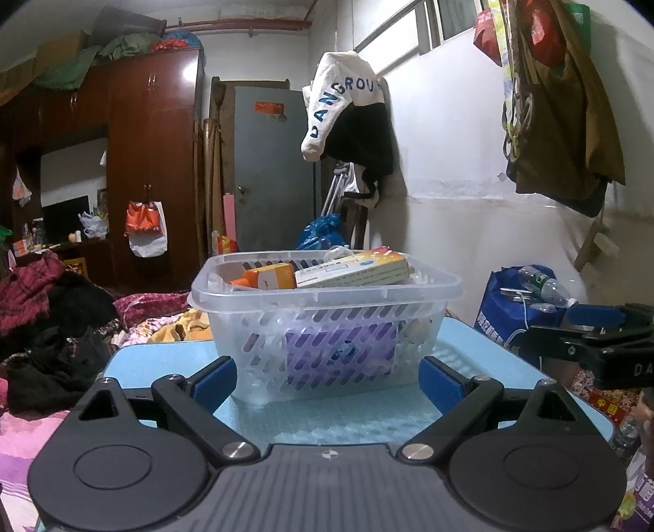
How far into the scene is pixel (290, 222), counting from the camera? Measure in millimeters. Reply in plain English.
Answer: I'd estimate 2778 mm.
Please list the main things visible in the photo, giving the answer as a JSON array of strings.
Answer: ["plastic basket", "light blue table", "wooden wardrobe", "grey door", "hanging clothes", "pile of clothes and fabric", "blue bag", "plastic bottle", "black gripper with blue pads"]
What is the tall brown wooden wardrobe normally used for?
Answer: It is normally used for storing clothes and other household belongings.
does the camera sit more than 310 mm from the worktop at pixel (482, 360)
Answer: Yes
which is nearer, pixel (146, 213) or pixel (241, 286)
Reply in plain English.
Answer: That would be pixel (241, 286).
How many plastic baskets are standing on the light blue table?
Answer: There is one plastic basket on the table.
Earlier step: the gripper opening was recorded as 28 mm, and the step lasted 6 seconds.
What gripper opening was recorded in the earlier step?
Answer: The recorded gripper opening was 28 mm.
